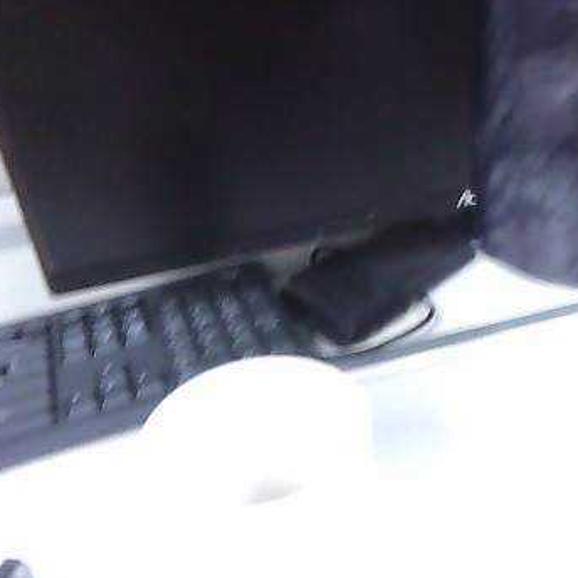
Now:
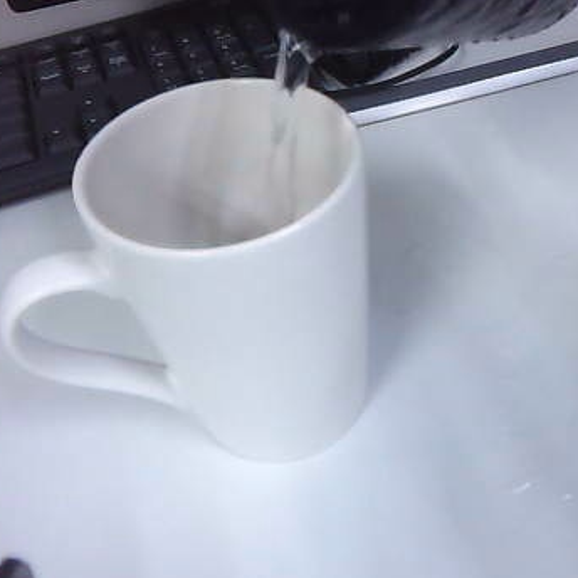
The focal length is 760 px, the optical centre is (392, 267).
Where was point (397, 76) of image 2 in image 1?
[381, 341]
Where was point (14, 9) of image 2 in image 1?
[53, 289]
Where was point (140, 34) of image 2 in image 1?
[157, 303]
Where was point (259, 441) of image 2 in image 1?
out of view
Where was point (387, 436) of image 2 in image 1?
out of view
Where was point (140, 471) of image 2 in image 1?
out of view
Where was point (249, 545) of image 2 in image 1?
out of view
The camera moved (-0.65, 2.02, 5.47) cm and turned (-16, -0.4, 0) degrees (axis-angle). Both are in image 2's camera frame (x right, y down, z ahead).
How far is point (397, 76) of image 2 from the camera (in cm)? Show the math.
In image 1: (381, 341)
Lens distortion: small
Corrected for the turn = (381, 341) rotated by (16, 0.4, 0) degrees = (386, 127)
Disparity in y = 127 - 76 = 51 px
Pixels from centre = 127 - 267 = -140 px
Depth = (focal length × move down - pixels from centre × move ahead) / disparity = (760 × 2.02 - (-140) × 5.47) / 51 = (1535.2 - (-765.8)) / 51 = 2301 / 51 = 45.1 cm
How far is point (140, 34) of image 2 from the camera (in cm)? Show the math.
In image 1: (157, 303)
Lens distortion: small
Corrected for the turn = (157, 303) rotated by (16, 0.4, 0) degrees = (157, 88)
Disparity in y = 88 - 34 = 54 px
Pixels from centre = 88 - 267 = -179 px
Depth = (focal length × move down - pixels from centre × move ahead) / disparity = (760 × 2.02 - (-179) × 5.47) / 54 = (1535.2 - (-979.13)) / 54 = 2514.33 / 54 = 46.6 cm
